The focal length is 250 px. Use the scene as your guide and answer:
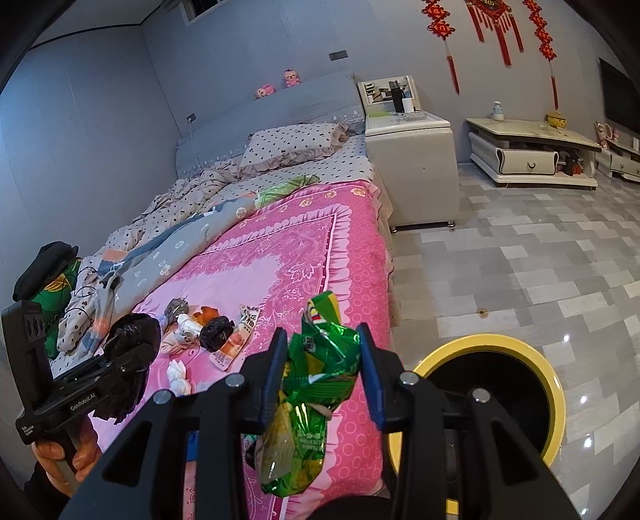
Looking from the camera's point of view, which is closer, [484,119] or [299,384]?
[299,384]

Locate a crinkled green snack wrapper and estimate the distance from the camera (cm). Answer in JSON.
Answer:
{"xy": [320, 360], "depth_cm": 10.2}

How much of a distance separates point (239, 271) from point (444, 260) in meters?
0.948

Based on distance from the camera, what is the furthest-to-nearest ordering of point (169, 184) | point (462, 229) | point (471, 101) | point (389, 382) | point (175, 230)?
point (169, 184) → point (471, 101) → point (462, 229) → point (175, 230) → point (389, 382)

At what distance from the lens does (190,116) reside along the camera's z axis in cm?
208.3

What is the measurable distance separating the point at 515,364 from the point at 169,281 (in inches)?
37.65

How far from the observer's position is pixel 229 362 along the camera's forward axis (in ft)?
1.194

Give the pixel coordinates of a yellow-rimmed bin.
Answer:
[552,384]

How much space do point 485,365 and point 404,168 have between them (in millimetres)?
1053

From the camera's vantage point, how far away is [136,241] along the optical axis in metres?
1.214

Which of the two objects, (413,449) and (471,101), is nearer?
(413,449)

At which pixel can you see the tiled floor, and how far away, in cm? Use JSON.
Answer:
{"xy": [520, 272], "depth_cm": 86.7}

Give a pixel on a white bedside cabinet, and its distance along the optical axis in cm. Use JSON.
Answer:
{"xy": [412, 160], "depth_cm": 106.9}

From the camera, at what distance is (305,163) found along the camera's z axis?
155.5 cm

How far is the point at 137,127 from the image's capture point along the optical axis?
165.1 cm

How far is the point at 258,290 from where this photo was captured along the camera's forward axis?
1.677ft

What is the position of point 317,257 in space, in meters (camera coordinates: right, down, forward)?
(-0.005, -0.032, 0.512)

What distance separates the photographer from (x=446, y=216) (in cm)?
123.1

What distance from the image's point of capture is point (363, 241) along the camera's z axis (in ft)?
1.713

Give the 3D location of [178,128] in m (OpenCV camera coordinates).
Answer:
(-1.681, -1.712, 2.189)

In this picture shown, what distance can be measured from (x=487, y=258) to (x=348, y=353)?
4.002 ft
